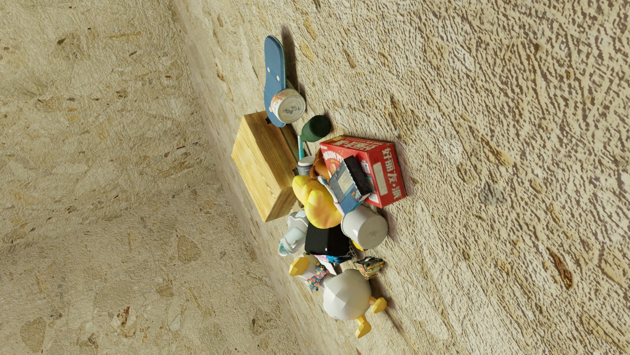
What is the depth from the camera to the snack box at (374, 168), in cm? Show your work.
Opposite edges: (319, 143), (405, 197)
Real size parallel to the image plane ≈ 20.9 cm
Size in pixels = √((405 − 319)² + (197 − 143)²) = 102 px
Focal length ≈ 450 px
Distance = focal length × real size ÷ size in pixels = 450 × 20.9 ÷ 102 = 92.2 cm
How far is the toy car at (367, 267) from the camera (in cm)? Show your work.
Opposite edges: (363, 277), (383, 260)
Real size parallel to the image plane ≈ 6.4 cm
Size in pixels = √((383 − 363)² + (277 − 260)²) = 26 px
Distance = focal length × real size ÷ size in pixels = 450 × 6.4 ÷ 26 = 110.8 cm
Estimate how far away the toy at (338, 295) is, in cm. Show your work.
Opposite edges: (298, 256), (371, 329)
Real size parallel to the image plane ≈ 27.6 cm
Size in pixels = √((371 − 298)² + (329 − 256)²) = 103 px
Distance = focal length × real size ÷ size in pixels = 450 × 27.6 ÷ 103 = 120.6 cm
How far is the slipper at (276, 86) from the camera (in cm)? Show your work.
Opposite edges: (275, 37), (275, 125)
Real size parallel to the image plane ≈ 23.9 cm
Size in pixels = 125 − 37 = 88 px
Distance = focal length × real size ÷ size in pixels = 450 × 23.9 ÷ 88 = 122.2 cm
